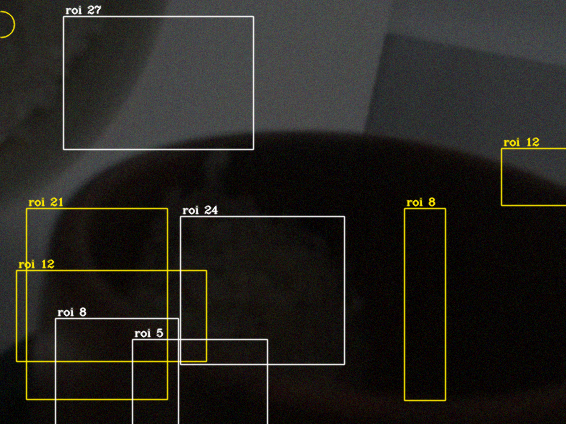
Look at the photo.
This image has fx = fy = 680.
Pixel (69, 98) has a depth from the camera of 15.1 centimetres.
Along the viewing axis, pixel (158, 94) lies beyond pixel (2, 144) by 9.3 centimetres.
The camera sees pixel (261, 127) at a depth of 29.3 centimetres.
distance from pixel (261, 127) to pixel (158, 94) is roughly 6.5 centimetres
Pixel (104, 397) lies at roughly 6.5 centimetres from the camera.
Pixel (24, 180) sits 14.2 centimetres from the camera.
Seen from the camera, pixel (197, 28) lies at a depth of 24.3 centimetres.
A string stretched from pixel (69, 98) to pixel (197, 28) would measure 10.1 centimetres.
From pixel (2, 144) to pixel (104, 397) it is 9.5 centimetres.
